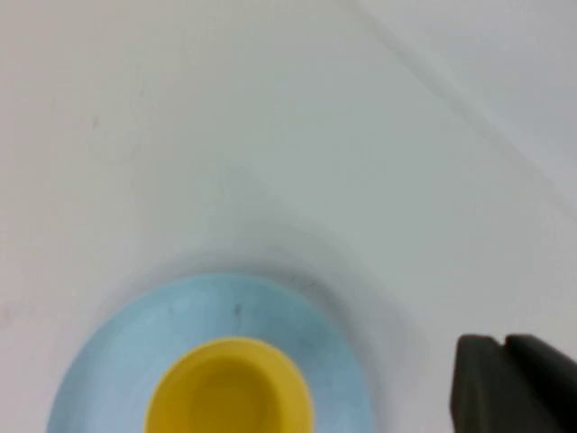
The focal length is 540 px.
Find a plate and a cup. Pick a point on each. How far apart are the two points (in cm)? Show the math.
Plate: at (118, 360), depth ≈ 32.5 cm
Cup: at (229, 388), depth ≈ 32.5 cm
Offset across the image ≈ 6.8 cm
Depth offset = 32.5 - 32.5 = 0.0 cm
Total distance = √(offset across the image² + depth offset²) = √(6.8² + 0.0²) = 6.8 cm
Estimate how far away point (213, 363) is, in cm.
32.4
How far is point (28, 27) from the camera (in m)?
0.356
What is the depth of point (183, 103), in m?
0.355
